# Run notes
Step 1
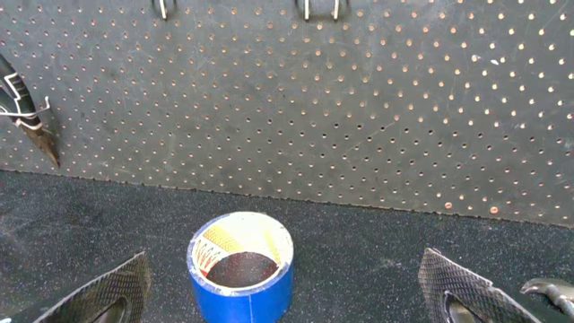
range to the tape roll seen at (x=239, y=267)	28.0cm
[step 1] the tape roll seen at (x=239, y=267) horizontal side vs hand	left
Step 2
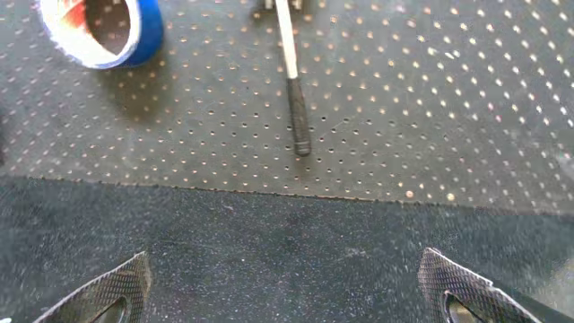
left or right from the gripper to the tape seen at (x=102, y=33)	left
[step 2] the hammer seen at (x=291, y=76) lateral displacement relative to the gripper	right by 0.2cm
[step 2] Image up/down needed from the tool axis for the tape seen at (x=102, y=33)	up
